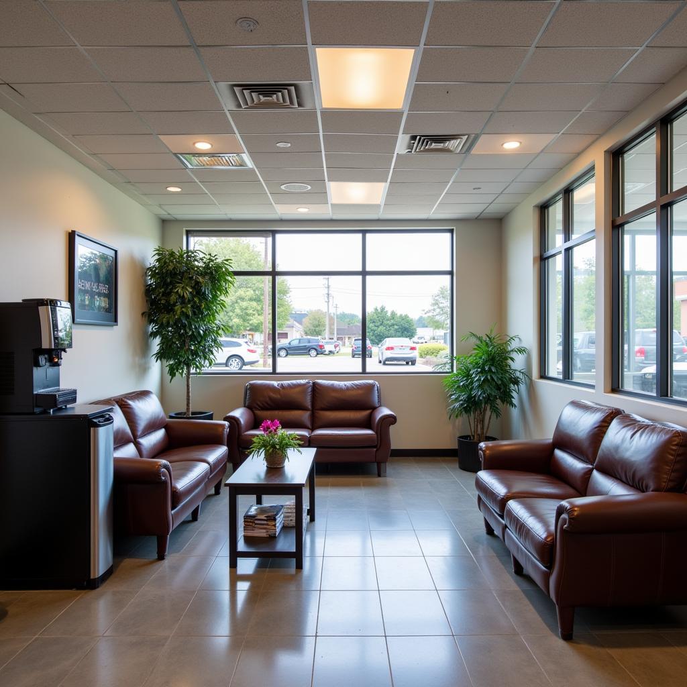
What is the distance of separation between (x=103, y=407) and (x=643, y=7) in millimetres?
3701

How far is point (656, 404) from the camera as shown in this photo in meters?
3.23

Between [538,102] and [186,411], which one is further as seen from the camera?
[186,411]

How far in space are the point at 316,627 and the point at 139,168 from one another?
3984mm

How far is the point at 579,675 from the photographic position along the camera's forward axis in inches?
84.5

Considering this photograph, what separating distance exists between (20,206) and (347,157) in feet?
8.25

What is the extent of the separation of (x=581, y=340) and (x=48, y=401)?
13.9 ft

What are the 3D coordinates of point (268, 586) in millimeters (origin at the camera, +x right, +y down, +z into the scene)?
(-445, 1447, 2963)

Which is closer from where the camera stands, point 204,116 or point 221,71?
point 221,71

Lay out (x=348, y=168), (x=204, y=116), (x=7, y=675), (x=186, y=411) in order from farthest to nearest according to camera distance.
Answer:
(x=186, y=411) > (x=348, y=168) > (x=204, y=116) > (x=7, y=675)

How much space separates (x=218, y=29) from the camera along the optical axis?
98.7 inches

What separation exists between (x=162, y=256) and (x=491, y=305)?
4.12 metres

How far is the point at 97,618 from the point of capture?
262 cm

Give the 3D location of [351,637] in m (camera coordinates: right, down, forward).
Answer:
(0.04, 1.44, 2.43)

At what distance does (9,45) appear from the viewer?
260cm

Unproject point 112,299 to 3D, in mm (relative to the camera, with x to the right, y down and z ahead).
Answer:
(-2272, -432, 4895)

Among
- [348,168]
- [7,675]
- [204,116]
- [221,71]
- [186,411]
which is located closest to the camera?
[7,675]

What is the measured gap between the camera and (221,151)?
4.14 m

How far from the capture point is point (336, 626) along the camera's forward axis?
8.31 ft

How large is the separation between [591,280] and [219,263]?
3.86 metres

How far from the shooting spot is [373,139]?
3895 millimetres

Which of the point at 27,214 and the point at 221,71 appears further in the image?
the point at 27,214

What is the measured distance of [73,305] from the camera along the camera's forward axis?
411 cm
